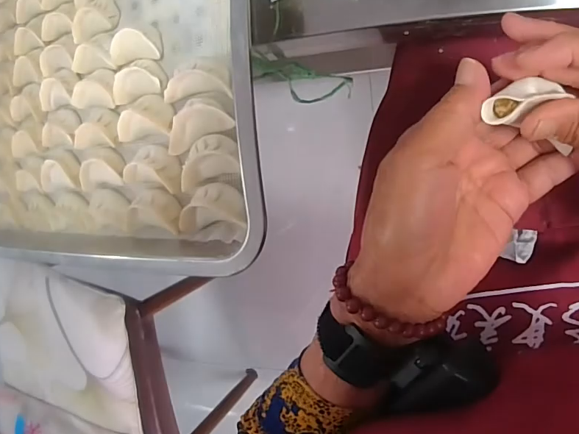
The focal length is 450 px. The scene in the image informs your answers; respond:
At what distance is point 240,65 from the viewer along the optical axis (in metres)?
0.27

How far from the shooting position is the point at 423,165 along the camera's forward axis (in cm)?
19.4

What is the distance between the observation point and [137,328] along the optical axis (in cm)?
67.3

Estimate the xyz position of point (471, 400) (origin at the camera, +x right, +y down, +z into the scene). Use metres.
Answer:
(0.088, 0.101, 0.211)

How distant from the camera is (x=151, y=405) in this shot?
0.70 m

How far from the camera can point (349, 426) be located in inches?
10.26

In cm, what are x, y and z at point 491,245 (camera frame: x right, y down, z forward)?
(10.2, 1.7, 21.5)

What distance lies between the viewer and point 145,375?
694 mm

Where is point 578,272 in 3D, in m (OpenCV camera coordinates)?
(0.176, 0.041, 0.239)

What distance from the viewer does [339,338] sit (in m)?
0.24

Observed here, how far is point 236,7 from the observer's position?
261mm

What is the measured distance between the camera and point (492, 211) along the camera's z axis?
22.1cm

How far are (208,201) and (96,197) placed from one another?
126 mm
